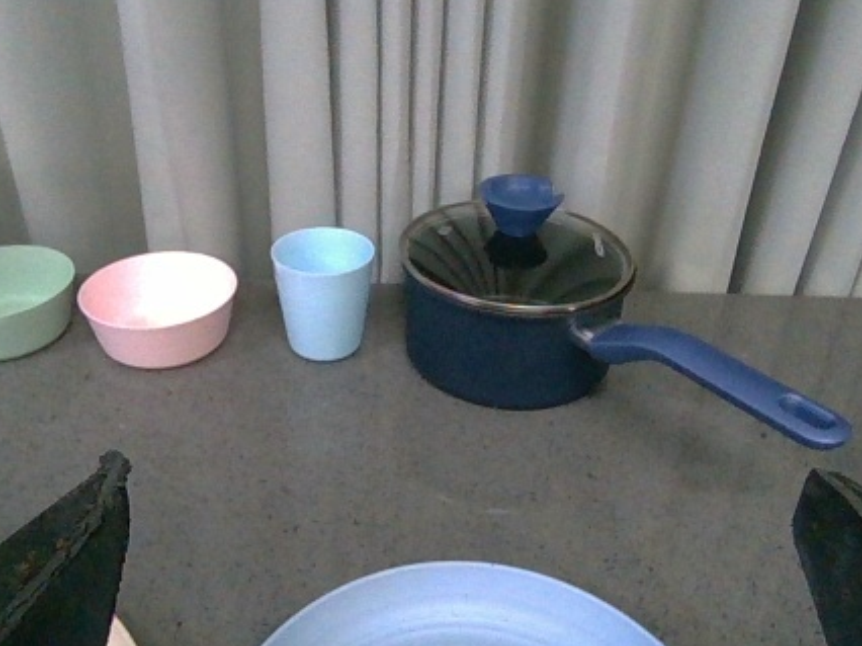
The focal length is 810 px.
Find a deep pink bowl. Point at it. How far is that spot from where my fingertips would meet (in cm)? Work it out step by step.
Where the fingertips would meet: at (452, 492), depth ~ 10.0 cm
Deep pink bowl: at (156, 306), depth ~ 65.1 cm
Forward = object depth - fingertip depth = 65.1 - 10.0 = 55.1 cm
Right of the fingertips ~ -19.6 cm
Down from the fingertips ~ -2.7 cm
Straight-line distance = sqrt(forward**2 + right**2 + down**2) = sqrt(55.1**2 + (-19.6)**2 + (-2.7)**2) = 58.5 cm
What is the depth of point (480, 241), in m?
0.587
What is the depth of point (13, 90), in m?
0.623
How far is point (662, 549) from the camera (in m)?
0.452
